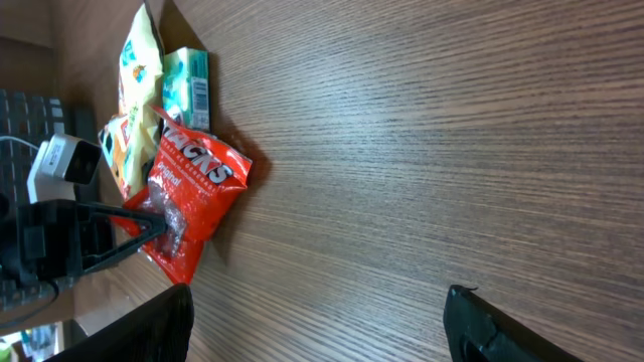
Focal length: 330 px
(1) How distant is the point at (94, 316) from the point at (543, 279)?
[a] 152 cm [b] 82 cm
Solution: b
(2) What is the direct line distance between the point at (240, 166) and the point at (468, 278)?
[a] 18 cm [b] 33 cm [c] 10 cm
Solution: a
(3) Camera distance of the point at (87, 156)?
[a] 32 cm [b] 18 cm
Solution: a
(4) Could you estimate how far the point at (543, 279) is from the camera?
[a] 30 cm [b] 7 cm [c] 14 cm [d] 64 cm
Solution: c
